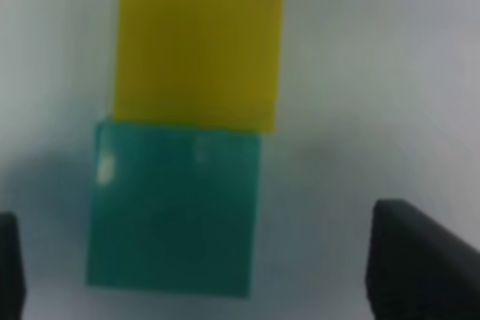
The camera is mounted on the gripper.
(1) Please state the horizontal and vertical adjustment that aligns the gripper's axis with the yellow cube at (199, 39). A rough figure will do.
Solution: I'd say 0 cm to the right and 3 cm up.
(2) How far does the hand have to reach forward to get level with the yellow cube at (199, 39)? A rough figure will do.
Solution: About 3 cm, forward only.
